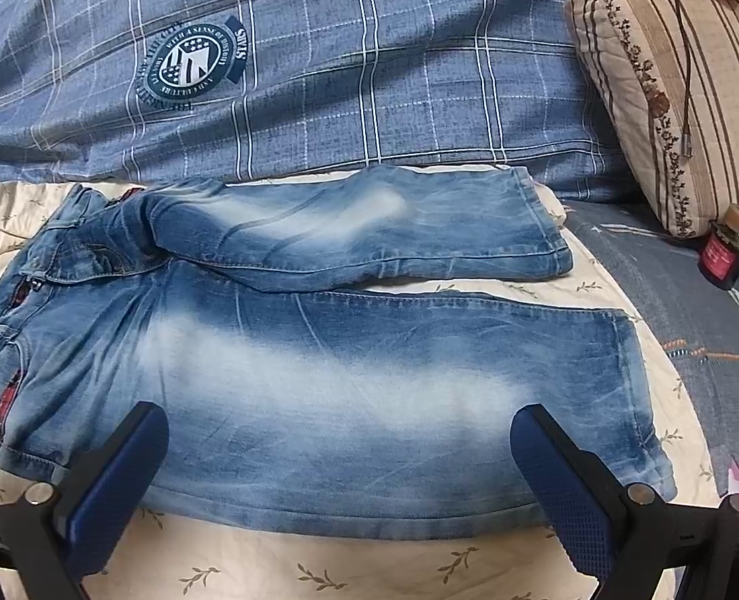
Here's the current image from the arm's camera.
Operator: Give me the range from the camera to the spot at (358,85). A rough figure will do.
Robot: 45 cm from the camera.
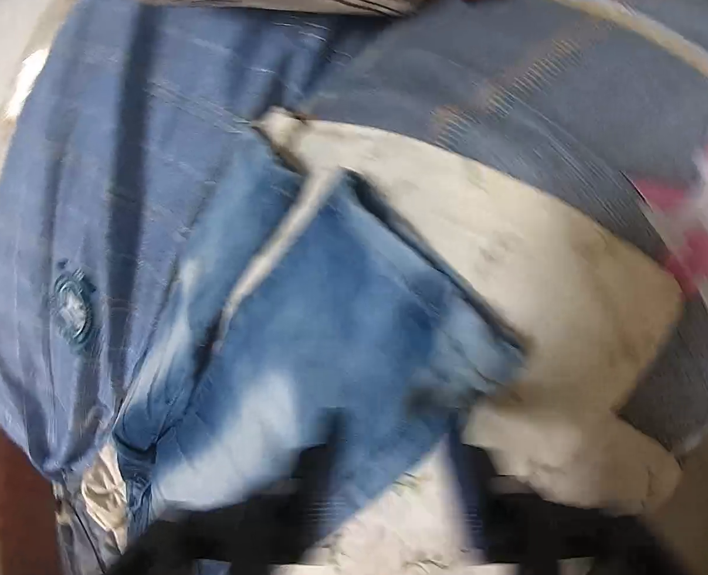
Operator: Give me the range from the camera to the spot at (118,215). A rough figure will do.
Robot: 42 cm from the camera.
